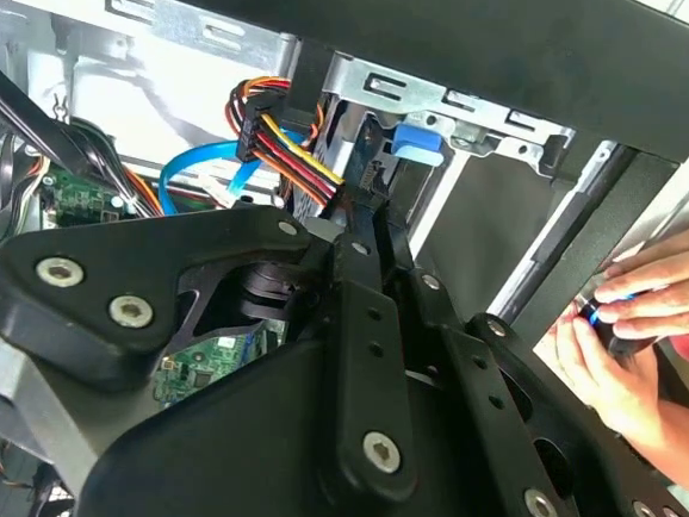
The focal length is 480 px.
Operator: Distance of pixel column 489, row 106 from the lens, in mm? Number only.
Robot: 141
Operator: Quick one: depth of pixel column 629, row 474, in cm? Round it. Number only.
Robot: 9
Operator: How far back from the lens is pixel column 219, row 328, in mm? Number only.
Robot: 103
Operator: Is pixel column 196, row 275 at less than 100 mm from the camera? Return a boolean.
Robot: True
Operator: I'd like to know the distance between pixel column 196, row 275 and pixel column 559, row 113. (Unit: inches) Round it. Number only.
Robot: 5
